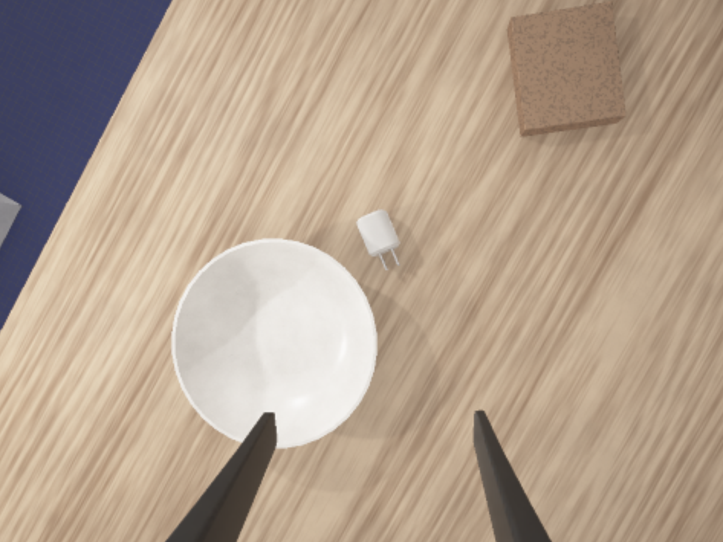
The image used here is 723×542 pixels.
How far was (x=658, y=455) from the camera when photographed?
349 mm

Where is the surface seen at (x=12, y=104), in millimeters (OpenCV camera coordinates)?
(-1006, -489, 1291)

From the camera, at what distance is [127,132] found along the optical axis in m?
0.45

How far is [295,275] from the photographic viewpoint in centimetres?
40.7

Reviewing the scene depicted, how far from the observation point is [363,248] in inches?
15.94

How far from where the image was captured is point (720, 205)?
339 millimetres

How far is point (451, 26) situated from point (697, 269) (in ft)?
1.13

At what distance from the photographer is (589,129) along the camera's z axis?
1.190ft

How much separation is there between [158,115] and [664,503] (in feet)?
2.14

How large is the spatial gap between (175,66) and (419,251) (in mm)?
325

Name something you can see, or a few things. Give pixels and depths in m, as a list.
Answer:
- box [566, 69]: 0.348 m
- charger [378, 234]: 0.375 m
- bowl [274, 341]: 0.418 m

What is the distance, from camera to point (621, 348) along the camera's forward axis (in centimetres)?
35.6

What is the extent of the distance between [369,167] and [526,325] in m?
0.23

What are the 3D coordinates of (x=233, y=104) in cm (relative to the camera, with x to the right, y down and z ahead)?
(-13.0, -17.4, 43.1)

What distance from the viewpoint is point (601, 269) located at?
1.182 ft
